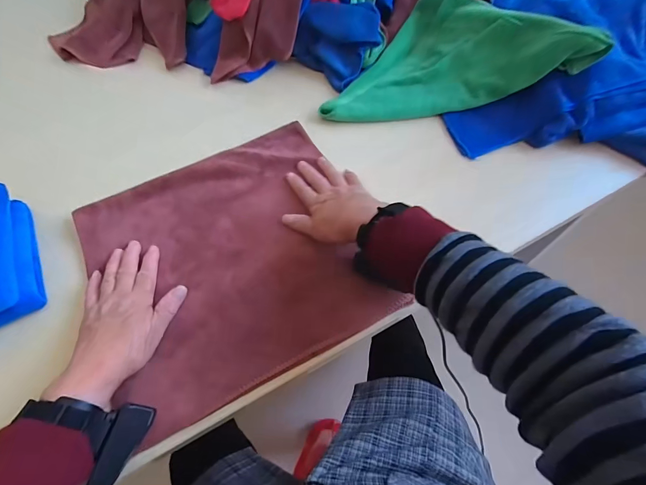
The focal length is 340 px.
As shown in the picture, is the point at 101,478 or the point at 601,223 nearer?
the point at 101,478

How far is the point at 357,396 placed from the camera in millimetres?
593

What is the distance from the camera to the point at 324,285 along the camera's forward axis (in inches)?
15.18

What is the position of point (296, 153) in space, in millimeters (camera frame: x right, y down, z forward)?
(-38, -126, 498)

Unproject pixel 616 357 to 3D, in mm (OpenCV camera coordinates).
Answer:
(155, 61, 181)

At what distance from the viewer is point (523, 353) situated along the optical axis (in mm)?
214

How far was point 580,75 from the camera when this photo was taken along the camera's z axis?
0.491 meters

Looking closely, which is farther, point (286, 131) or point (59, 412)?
point (286, 131)

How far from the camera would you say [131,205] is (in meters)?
0.461

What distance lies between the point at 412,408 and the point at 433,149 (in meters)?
0.393

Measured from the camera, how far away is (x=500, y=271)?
0.794 feet

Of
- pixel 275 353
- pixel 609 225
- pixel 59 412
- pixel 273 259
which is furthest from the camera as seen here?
pixel 609 225

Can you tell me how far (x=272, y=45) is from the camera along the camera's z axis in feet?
1.914

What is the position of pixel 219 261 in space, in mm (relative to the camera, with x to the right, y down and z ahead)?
(-127, 23, 418)

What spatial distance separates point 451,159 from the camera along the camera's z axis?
502 mm

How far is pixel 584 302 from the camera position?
0.211 meters

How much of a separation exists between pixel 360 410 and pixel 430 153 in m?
0.417

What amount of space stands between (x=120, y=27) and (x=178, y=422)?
2.312 feet

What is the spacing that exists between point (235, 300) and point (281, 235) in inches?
3.86

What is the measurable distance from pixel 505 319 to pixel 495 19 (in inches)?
20.23

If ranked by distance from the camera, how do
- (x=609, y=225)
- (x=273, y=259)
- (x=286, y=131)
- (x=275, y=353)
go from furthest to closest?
(x=609, y=225) → (x=286, y=131) → (x=273, y=259) → (x=275, y=353)

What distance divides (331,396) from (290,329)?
2.480 feet

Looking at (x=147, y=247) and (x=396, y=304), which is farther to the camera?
(x=147, y=247)
